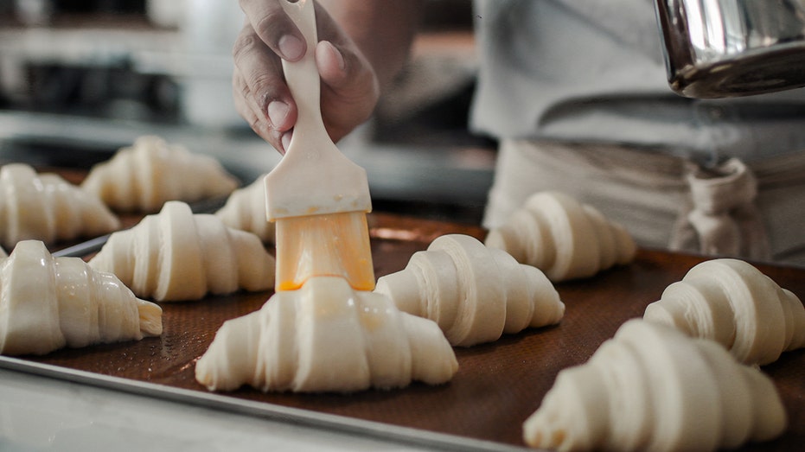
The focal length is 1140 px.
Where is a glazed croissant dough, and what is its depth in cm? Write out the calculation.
Position in the image: (325, 344)
Edges: (203, 354), (444, 341)
Span in pixels = √((444 − 203)² + (354 − 341)²) = 241 px
Physical span ≈ 12.3 cm
Depth = focal length × physical span ÷ span in pixels = 1140 × 12.3 ÷ 241 = 58.2 cm
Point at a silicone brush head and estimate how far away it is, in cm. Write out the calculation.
Position in the image: (323, 250)
Edges: (277, 251), (371, 249)
Span in pixels = √((371 − 277)² + (251 − 249)²) = 94 px
Physical span ≈ 5.3 cm
Depth = focal length × physical span ÷ span in pixels = 1140 × 5.3 ÷ 94 = 64.3 cm
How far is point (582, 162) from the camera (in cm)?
88.5
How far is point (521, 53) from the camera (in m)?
0.91
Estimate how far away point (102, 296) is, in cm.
63.6
